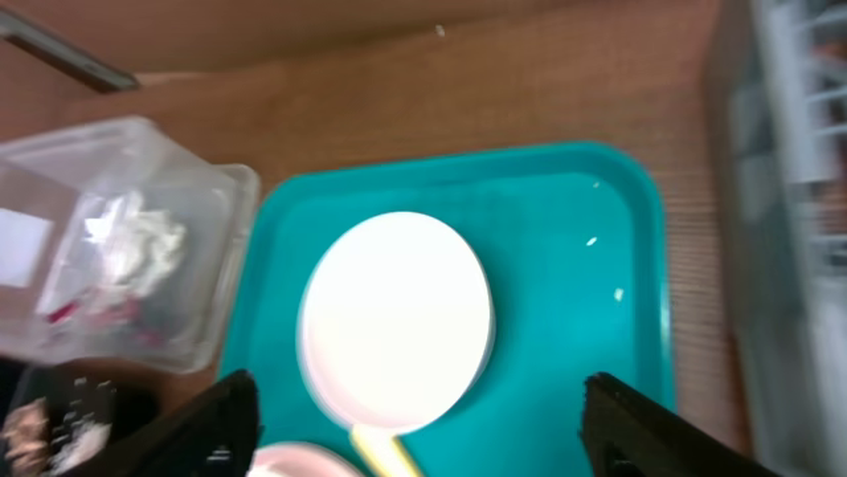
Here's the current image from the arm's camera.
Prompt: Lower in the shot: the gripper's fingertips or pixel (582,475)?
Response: In the shot, pixel (582,475) appears lower than the gripper's fingertips.

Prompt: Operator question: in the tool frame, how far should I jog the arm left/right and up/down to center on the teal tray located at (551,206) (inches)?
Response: Move the gripper 3.2 inches to the right and 0.9 inches down.

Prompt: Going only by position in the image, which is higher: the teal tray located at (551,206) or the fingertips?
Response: In the image, the teal tray located at (551,206) appears higher than the fingertips.

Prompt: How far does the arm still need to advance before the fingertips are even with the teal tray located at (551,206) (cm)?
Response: 17.9 centimeters forward.

